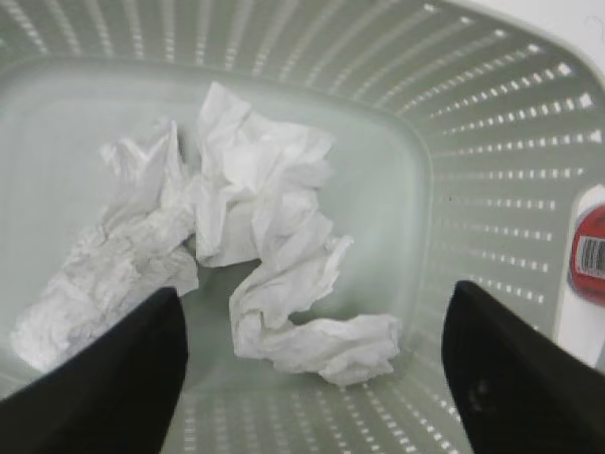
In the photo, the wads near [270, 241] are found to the left of the gripper.
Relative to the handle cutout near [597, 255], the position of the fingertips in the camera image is lower.
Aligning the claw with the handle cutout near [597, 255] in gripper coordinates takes 5.1 inches to the right and 1.4 inches down.
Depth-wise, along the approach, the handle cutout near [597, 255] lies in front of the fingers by 3.9 inches.
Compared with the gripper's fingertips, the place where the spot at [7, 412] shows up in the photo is lower.
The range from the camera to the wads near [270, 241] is 7.6 inches.
